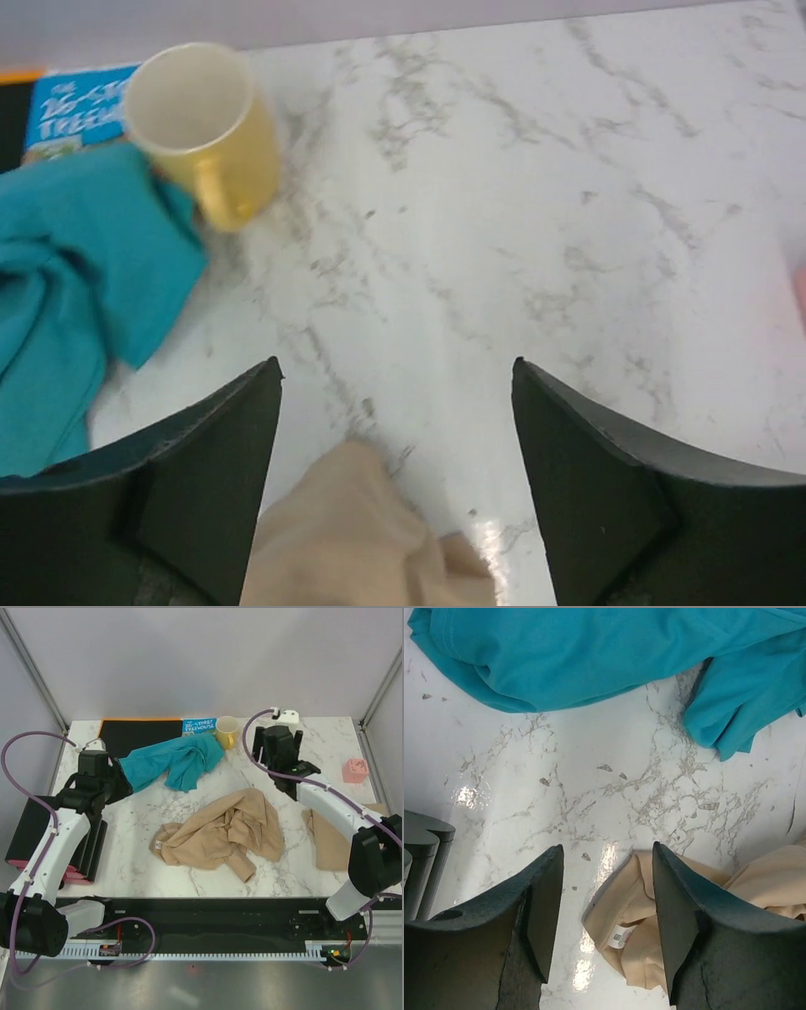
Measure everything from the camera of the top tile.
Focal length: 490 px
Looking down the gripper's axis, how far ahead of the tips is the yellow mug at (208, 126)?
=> 23.1cm.
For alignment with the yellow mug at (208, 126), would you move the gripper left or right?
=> Left.
